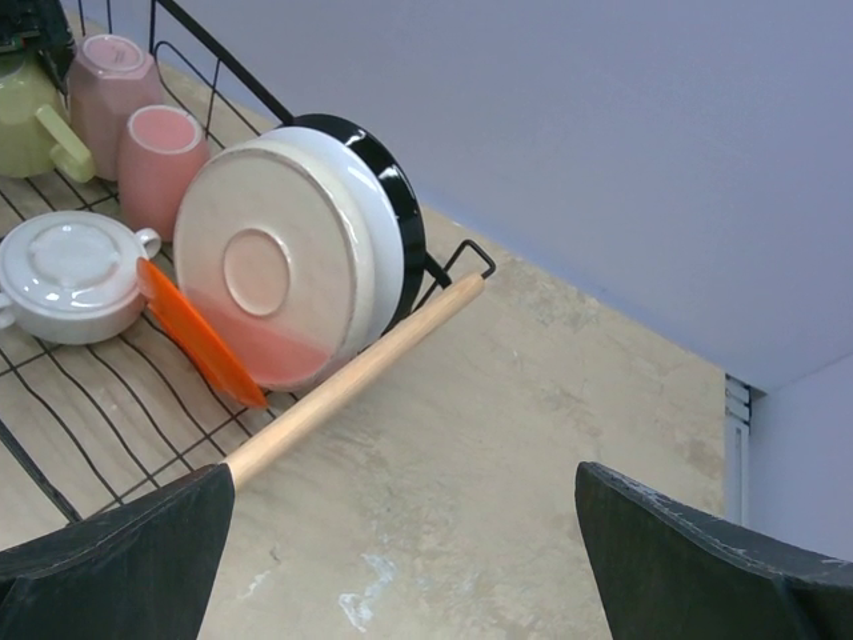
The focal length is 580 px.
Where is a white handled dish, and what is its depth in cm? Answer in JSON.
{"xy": [69, 254], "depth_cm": 44.8}
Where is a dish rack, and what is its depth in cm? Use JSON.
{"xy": [108, 419], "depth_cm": 45.9}
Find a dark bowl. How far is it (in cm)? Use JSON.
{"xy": [332, 126], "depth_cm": 45.9}
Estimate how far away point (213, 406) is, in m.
0.496
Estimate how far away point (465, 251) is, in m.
0.710
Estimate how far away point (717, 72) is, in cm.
52.4
